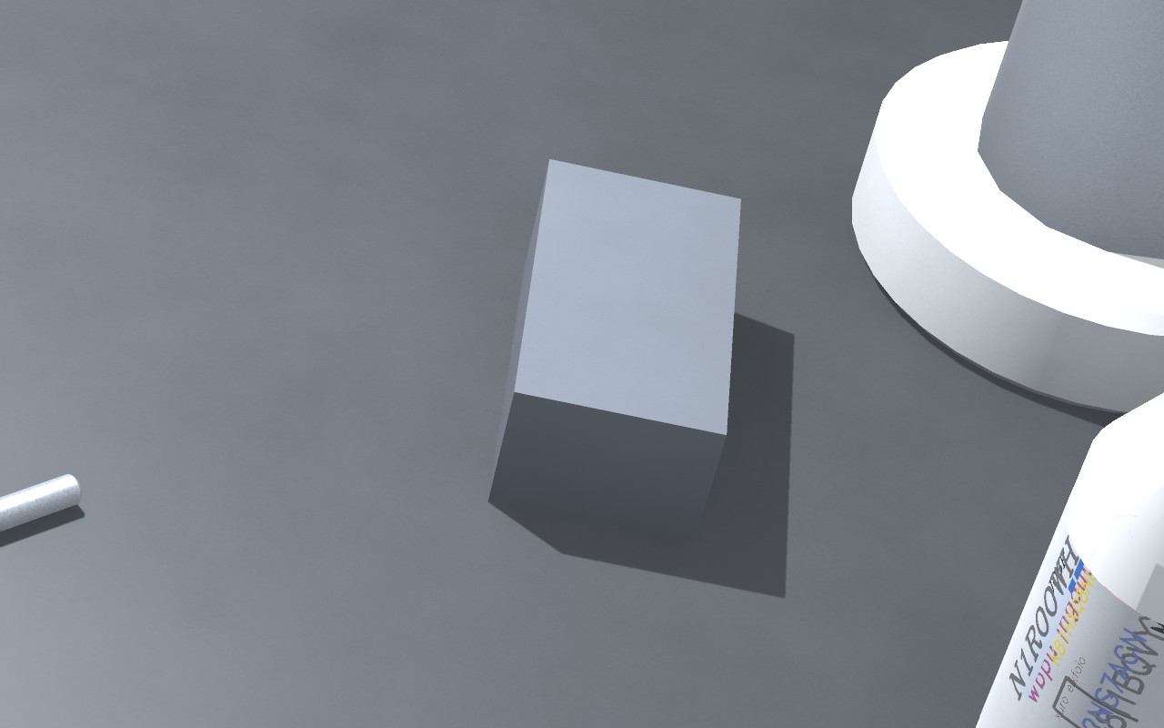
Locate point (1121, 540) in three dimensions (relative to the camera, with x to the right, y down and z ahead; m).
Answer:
(0.111, 0.037, 0.606)

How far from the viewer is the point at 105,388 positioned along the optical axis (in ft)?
2.38

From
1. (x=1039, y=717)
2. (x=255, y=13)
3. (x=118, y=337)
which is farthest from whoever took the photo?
(x=255, y=13)

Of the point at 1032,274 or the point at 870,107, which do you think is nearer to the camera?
the point at 1032,274

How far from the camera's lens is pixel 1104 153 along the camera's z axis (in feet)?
2.55

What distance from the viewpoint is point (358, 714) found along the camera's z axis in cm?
65.8

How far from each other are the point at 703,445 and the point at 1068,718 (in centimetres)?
11.8

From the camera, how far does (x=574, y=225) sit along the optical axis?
0.75 meters

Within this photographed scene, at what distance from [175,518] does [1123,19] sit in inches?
10.76

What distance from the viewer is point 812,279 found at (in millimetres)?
817

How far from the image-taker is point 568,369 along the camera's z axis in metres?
0.71

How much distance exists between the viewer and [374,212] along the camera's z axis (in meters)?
0.80

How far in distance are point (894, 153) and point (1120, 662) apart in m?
0.23

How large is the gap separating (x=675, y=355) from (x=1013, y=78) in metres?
0.14

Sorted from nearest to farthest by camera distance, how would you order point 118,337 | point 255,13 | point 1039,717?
point 1039,717, point 118,337, point 255,13

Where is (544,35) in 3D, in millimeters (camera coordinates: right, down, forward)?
(-11, -99, 885)

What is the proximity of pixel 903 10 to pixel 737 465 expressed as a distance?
24.2cm

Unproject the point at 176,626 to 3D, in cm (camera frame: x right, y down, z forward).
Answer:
(-9.2, 6.0, 66.8)

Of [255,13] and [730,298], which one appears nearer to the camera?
[730,298]

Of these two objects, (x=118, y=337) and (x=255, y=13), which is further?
(x=255, y=13)

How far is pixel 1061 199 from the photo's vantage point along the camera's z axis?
0.79m

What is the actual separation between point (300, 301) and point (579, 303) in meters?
0.08

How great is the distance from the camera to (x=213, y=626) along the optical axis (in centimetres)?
67.0
